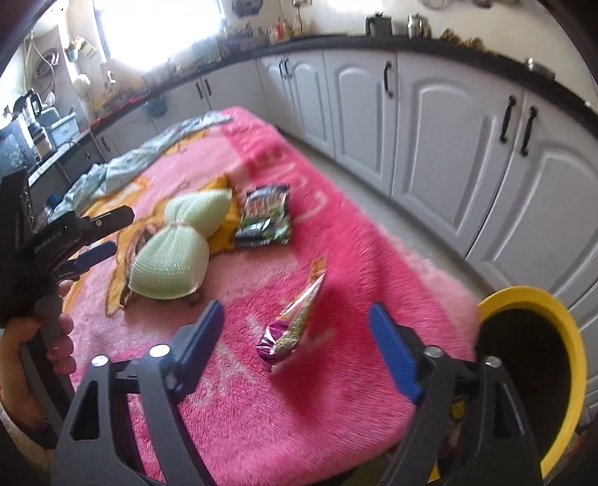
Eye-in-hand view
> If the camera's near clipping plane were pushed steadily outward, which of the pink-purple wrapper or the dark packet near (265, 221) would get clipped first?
The pink-purple wrapper
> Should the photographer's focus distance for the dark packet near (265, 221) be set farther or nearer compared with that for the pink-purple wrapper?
Farther
